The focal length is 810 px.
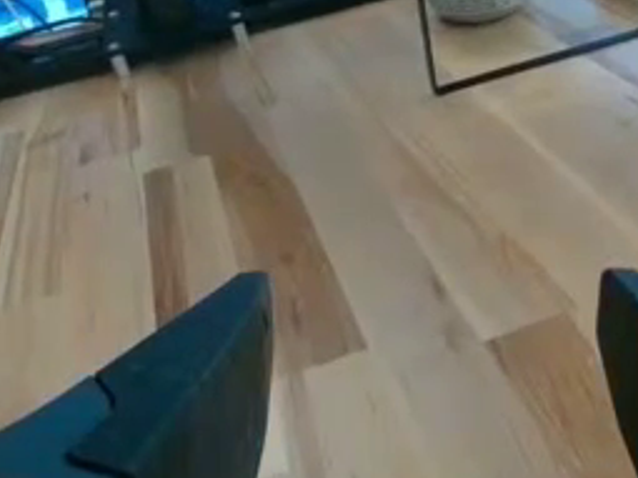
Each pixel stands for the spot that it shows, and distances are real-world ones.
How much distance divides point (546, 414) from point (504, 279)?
83 millimetres

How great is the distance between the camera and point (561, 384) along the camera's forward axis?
1.028 ft

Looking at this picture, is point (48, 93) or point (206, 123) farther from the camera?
point (48, 93)

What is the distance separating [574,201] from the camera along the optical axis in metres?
0.41

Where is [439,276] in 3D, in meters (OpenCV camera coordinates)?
(0.057, 0.017, 0.383)

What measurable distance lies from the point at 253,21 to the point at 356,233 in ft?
1.21

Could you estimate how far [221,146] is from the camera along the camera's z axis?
21.50 inches

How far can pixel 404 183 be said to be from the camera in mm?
459

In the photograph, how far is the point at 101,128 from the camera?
613 mm

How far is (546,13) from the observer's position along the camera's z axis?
628mm

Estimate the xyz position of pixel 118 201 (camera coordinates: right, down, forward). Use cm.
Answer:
(-12.3, -2.4, 51.0)

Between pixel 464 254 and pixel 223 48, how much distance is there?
398mm

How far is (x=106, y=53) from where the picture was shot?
0.70 meters

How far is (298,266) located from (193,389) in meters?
0.34

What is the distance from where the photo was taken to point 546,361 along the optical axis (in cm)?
32.5

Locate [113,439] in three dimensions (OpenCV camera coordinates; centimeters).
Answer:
(-1.6, 1.5, 6.5)

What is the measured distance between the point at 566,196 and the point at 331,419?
18.1cm

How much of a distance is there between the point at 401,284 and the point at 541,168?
120 mm

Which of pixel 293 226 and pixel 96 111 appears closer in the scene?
pixel 293 226

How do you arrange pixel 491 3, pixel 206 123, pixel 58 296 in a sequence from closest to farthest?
pixel 58 296 < pixel 206 123 < pixel 491 3

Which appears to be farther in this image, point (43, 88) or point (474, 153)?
point (43, 88)

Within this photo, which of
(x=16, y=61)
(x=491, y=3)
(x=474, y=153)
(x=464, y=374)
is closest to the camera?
(x=464, y=374)

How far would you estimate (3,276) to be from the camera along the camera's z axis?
1.517 ft
